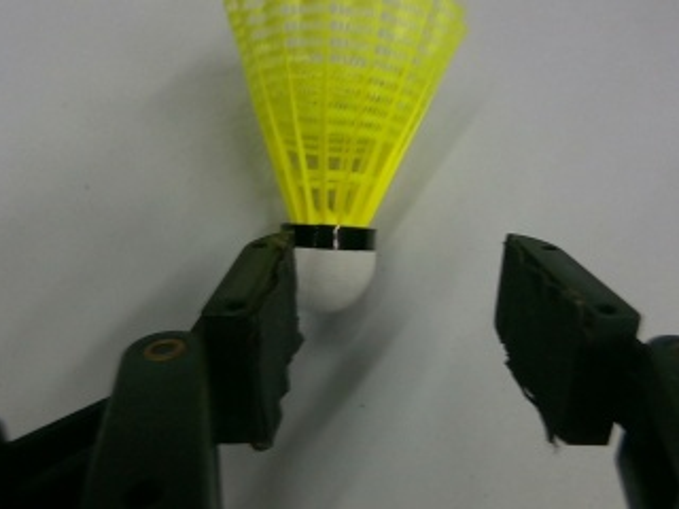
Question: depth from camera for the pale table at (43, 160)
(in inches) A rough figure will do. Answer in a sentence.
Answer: The distance between the lens and the pale table at (43, 160) is 5 in.

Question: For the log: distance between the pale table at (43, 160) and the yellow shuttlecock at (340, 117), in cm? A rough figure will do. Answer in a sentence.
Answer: In the real scene, the pale table at (43, 160) and the yellow shuttlecock at (340, 117) are separated by 9 cm, point to point.

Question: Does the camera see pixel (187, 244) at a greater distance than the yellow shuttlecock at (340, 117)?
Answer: yes

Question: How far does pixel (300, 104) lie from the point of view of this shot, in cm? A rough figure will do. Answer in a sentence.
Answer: Looking through the camera, pixel (300, 104) is about 11 cm away.

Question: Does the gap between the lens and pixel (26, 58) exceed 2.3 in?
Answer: yes

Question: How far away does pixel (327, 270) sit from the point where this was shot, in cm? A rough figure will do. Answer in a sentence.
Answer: Pixel (327, 270) sits 10 cm from the camera.

